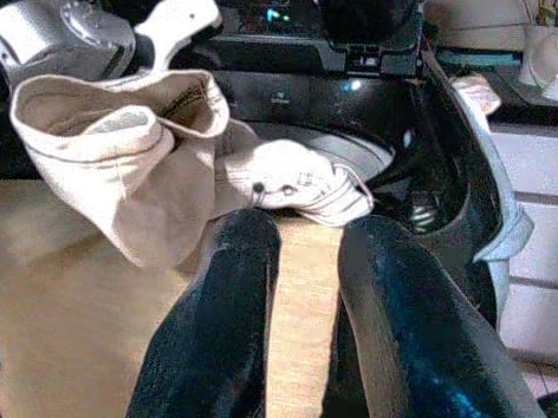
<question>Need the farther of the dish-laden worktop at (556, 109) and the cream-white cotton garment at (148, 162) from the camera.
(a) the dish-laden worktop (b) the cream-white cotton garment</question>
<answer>(a) the dish-laden worktop</answer>
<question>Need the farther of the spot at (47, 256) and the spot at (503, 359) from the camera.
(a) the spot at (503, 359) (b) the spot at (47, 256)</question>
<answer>(b) the spot at (47, 256)</answer>
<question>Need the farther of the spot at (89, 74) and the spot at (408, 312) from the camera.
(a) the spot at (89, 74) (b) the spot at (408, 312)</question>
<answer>(a) the spot at (89, 74)</answer>
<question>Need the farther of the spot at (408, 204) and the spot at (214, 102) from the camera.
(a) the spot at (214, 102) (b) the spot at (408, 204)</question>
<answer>(b) the spot at (408, 204)</answer>
